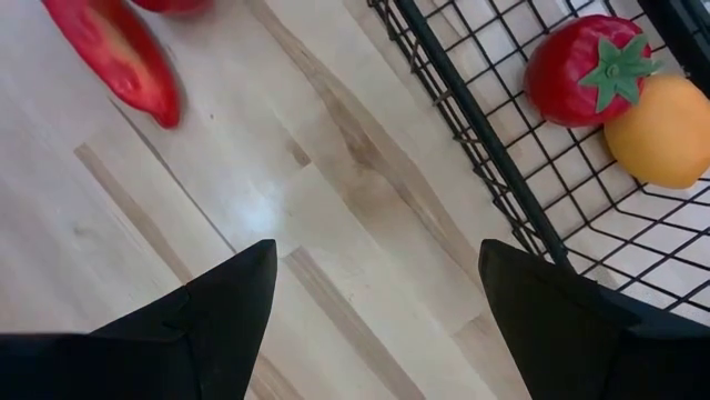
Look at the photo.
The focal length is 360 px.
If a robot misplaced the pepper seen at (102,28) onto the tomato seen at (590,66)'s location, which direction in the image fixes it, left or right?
left

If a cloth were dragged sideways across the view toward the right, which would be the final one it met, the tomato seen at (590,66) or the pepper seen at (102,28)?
the tomato

